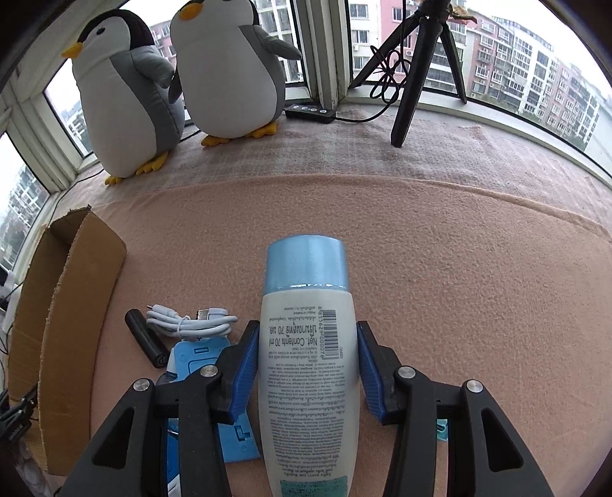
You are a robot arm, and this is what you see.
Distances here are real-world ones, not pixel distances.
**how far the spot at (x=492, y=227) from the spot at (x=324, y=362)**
18.2 cm.

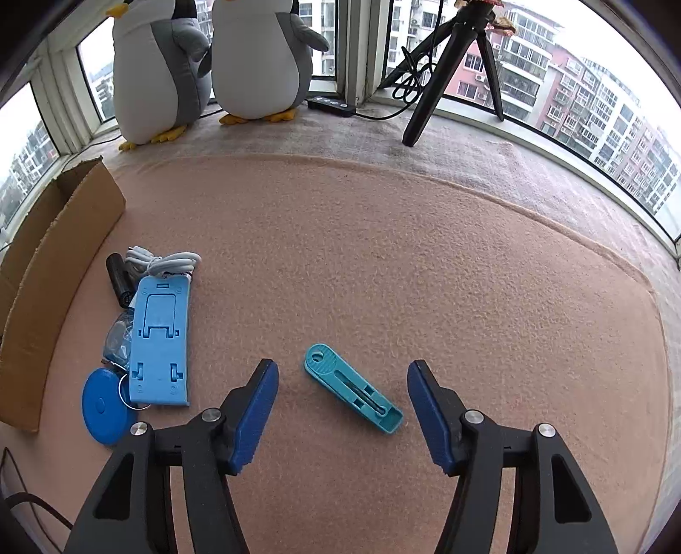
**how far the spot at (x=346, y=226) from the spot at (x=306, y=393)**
11.2 cm.

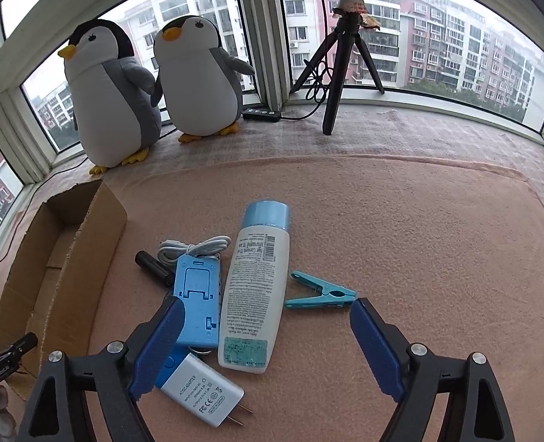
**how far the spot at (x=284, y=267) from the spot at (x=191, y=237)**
11.1 cm.

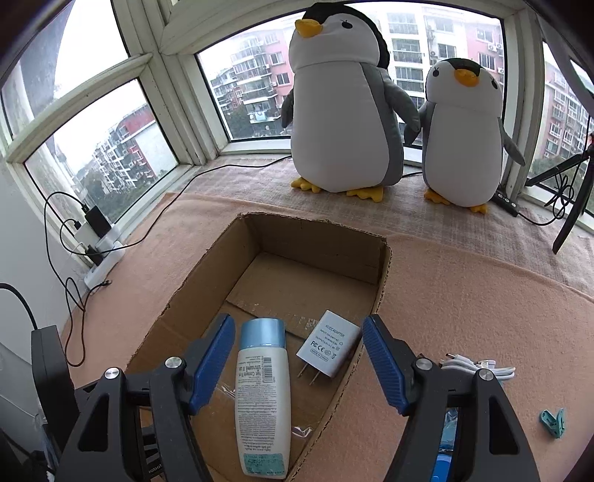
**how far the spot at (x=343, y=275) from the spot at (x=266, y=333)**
10.2 cm.

